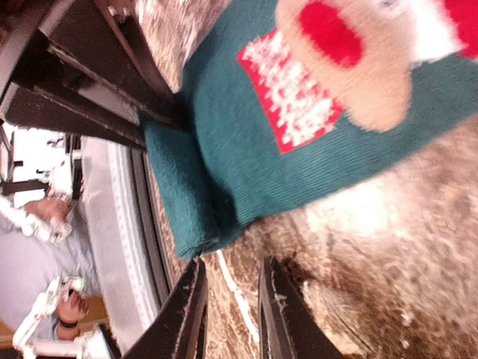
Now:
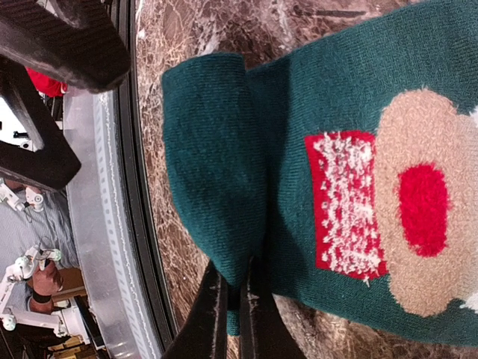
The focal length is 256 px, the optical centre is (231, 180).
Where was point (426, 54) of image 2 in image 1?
out of view
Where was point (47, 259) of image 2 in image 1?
[70, 290]
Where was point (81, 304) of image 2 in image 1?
[104, 331]
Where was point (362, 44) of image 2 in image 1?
out of view
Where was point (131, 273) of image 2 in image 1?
[141, 272]
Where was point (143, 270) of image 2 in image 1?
[151, 265]
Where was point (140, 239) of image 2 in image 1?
[147, 233]
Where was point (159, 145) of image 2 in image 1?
hidden
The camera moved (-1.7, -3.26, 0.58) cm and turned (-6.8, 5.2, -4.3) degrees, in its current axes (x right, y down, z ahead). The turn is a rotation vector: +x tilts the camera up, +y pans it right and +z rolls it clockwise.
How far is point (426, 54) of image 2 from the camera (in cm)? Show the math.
Match in image 1: out of view, so can't triangulate
Depth ≈ 4.2 cm
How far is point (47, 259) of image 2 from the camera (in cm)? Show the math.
Match in image 1: (70, 290)
Lens distortion: too large to triangulate
Depth ≈ 74.9 cm
